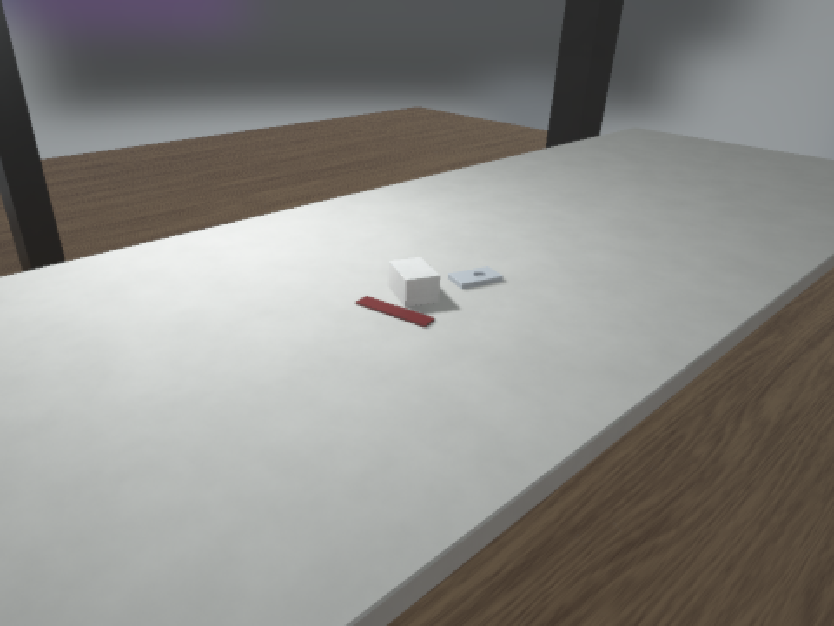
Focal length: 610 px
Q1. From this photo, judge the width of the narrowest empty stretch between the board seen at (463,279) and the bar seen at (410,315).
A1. ~95 mm

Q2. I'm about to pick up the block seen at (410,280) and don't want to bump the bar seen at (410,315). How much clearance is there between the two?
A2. ~7 mm

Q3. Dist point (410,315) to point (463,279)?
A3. ~121 mm

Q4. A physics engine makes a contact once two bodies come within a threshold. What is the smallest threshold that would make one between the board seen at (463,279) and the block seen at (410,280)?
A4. ~41 mm

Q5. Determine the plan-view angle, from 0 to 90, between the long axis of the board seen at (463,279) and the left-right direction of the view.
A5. ~28°

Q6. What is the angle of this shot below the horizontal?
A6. ~28°

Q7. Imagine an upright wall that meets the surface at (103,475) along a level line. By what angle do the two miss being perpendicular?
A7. ~0°

